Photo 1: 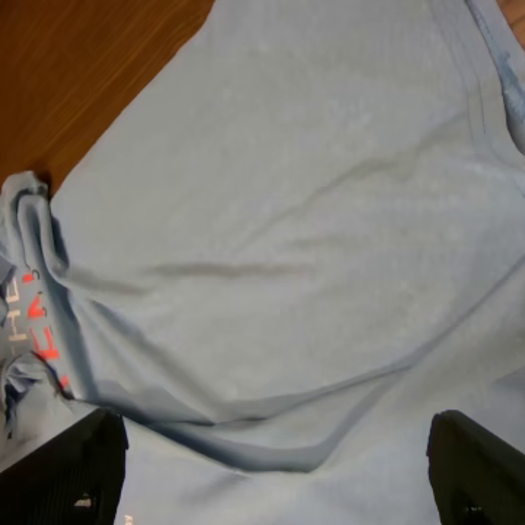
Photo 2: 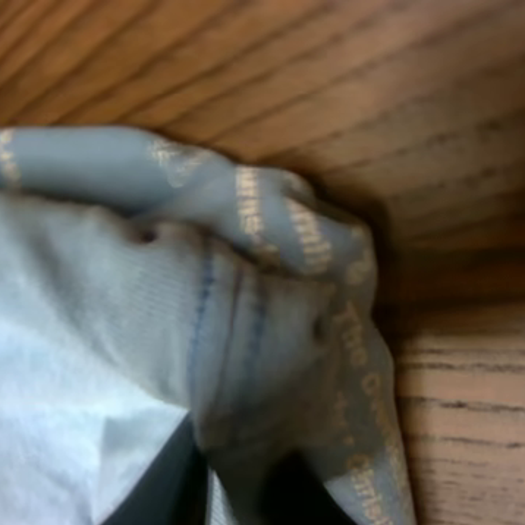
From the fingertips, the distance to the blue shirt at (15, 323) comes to 6 cm.
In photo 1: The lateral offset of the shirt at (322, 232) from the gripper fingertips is 3 cm right.
